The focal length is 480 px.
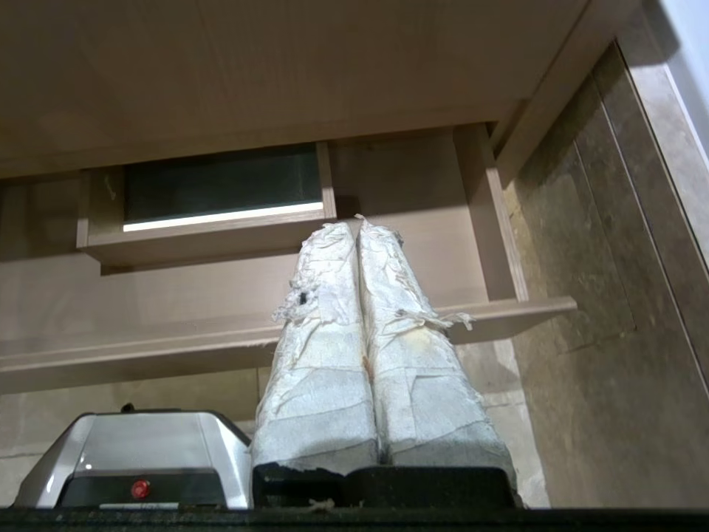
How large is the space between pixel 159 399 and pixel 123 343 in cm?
26.4

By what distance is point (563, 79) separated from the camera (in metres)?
0.666

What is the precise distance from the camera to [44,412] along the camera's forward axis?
971mm

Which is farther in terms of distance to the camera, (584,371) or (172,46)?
(584,371)

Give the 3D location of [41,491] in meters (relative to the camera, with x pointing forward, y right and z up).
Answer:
(0.721, -0.515, -0.371)

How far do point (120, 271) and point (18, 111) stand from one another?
1.127 ft

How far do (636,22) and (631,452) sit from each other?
1.896 ft

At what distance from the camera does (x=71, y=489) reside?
728mm

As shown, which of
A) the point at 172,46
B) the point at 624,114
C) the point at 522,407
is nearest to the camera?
the point at 172,46

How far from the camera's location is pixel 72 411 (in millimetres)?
975

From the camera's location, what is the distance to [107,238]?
71.9cm

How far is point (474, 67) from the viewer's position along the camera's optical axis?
612 mm

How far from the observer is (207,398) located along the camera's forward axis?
1.002 m

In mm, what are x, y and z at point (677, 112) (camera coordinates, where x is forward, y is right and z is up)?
(591, 381, 182)

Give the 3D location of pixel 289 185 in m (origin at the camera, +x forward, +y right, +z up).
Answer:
(0.925, -0.133, 0.158)

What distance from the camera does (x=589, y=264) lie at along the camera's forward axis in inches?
29.28

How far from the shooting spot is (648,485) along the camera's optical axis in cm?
67.4

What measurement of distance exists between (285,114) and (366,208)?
288mm

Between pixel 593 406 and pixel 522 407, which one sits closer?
pixel 593 406

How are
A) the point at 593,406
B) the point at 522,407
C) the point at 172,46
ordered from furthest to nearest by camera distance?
the point at 522,407 > the point at 593,406 > the point at 172,46

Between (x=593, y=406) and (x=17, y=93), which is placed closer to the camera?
(x=17, y=93)

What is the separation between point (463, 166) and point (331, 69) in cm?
39.9

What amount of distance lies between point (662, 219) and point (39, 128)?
78.2 cm
